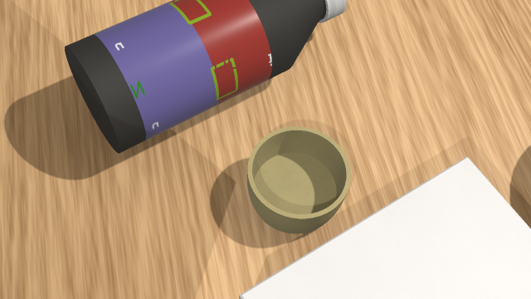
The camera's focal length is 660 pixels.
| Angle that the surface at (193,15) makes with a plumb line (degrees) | 89 deg |
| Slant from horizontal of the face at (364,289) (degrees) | 0 deg |
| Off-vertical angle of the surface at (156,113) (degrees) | 17 deg |
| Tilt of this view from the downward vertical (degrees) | 30 deg |
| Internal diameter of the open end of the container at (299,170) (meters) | 0.049 m |
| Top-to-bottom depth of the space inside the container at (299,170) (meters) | 0.021 m |
